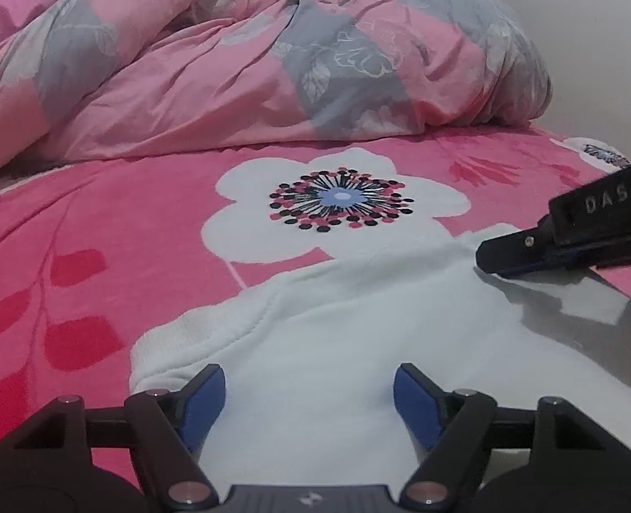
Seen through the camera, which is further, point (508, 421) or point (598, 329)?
point (598, 329)

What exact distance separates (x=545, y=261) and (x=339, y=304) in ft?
0.336

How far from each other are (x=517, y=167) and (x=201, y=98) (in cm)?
40.8

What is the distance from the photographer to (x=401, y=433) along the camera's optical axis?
133 millimetres

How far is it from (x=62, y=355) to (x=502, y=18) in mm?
761

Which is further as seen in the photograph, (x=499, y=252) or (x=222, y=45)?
(x=222, y=45)

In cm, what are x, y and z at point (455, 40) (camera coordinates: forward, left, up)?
(53.3, -21.6, 33.7)

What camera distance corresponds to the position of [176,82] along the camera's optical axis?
0.465m

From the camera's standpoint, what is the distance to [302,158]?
443 mm

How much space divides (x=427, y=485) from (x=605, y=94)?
4.860 feet

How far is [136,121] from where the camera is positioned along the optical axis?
0.448m

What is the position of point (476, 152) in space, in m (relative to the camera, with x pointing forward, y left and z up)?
(0.511, -0.221, 0.145)

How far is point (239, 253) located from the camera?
280mm

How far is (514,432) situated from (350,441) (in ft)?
0.214

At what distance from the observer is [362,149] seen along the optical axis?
0.474 metres

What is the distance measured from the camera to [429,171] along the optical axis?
427 millimetres

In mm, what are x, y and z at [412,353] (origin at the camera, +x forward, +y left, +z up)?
(162, -41, -40)

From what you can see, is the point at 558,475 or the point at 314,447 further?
the point at 314,447

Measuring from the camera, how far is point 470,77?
53.8 centimetres

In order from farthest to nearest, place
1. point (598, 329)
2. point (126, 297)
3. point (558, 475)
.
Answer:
point (126, 297) > point (598, 329) > point (558, 475)

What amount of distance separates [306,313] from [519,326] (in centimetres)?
9.9

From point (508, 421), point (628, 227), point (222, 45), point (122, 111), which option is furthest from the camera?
point (222, 45)

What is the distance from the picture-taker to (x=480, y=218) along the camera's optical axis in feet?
1.074
